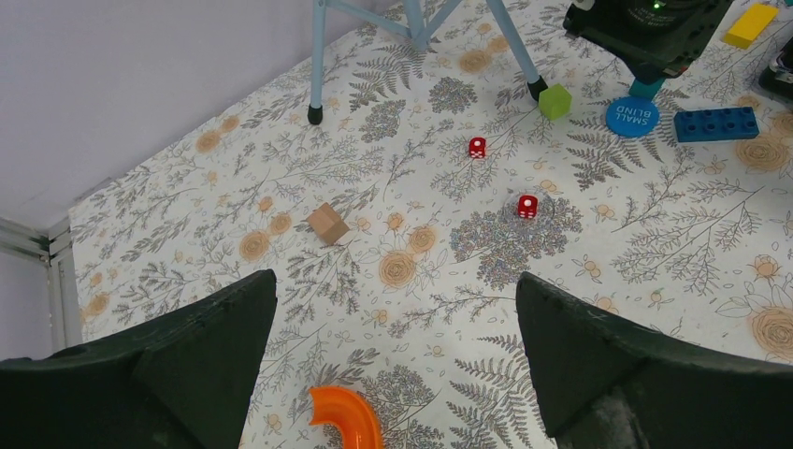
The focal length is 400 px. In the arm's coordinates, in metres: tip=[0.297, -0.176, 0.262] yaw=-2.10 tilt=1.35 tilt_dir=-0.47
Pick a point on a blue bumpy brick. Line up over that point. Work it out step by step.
Blue bumpy brick: pixel (709, 125)
Spot straight below the gripper: (463, 369)
Offset right in the picture ≈ 0.256 m
Offset up in the picture ≈ 0.217 m
Picture right, in the arm's axes = (cos(yaw), sin(yaw)) = (cos(-2.10), sin(-2.10)) = (-0.505, -0.863)
Picture up, in the arm's axes = (-sin(yaw), cos(yaw)) = (0.863, -0.505)
Move = offset right × picture right + offset up × picture up = 0.256 × (-0.505, -0.863) + 0.217 × (0.863, -0.505) = (0.058, -0.331) m
Target = tip + move = (0.297, -0.176) + (0.058, -0.331) = (0.355, -0.507) m
Length of the move = √(0.058² + (-0.331)²) = 0.336 m
Lined up before moving (within 0.02 m)? 0.336 ≥ 0.02, so no
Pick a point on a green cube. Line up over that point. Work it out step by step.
Green cube: pixel (555, 97)
Spot straight below the gripper: (463, 369)
Offset right in the picture ≈ 0.120 m
Offset up in the picture ≈ 0.270 m
Picture right, in the arm's axes = (cos(yaw), sin(yaw)) = (cos(-2.10), sin(-2.10)) = (-0.505, -0.863)
Picture up, in the arm's axes = (-sin(yaw), cos(yaw)) = (0.863, -0.505)
Move = offset right × picture right + offset up × picture up = 0.120 × (-0.505, -0.863) + 0.270 × (0.863, -0.505) = (0.172, -0.240) m
Target = tip + move = (0.297, -0.176) + (0.172, -0.240) = (0.469, -0.416) m
Length of the move = √(0.172² + (-0.240)²) = 0.295 m
Lined up before moving (within 0.02 m)? 0.295 ≥ 0.02, so no
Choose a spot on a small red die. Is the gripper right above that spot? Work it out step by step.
Small red die: pixel (477, 142)
Spot straight below the gripper: (463, 369)
Offset right in the picture ≈ 0.033 m
Offset up in the picture ≈ 0.233 m
Picture right, in the arm's axes = (cos(yaw), sin(yaw)) = (cos(-2.10), sin(-2.10)) = (-0.505, -0.863)
Picture up, in the arm's axes = (-sin(yaw), cos(yaw)) = (0.863, -0.505)
Move = offset right × picture right + offset up × picture up = 0.033 × (-0.505, -0.863) + 0.233 × (0.863, -0.505) = (0.184, -0.146) m
Target = tip + move = (0.297, -0.176) + (0.184, -0.146) = (0.481, -0.322) m
Length of the move = √(0.184² + (-0.146)²) = 0.235 m
Lined up (within 0.02 m)? 0.235 ≥ 0.02, so no
